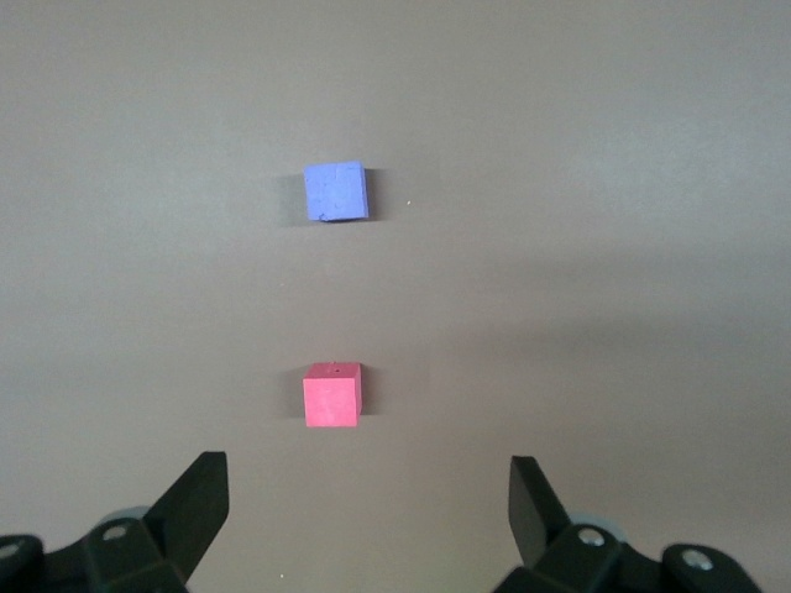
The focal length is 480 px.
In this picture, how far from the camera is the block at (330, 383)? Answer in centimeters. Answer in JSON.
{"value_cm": 55.1}
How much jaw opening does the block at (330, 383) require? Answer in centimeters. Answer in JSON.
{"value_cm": 6.5}
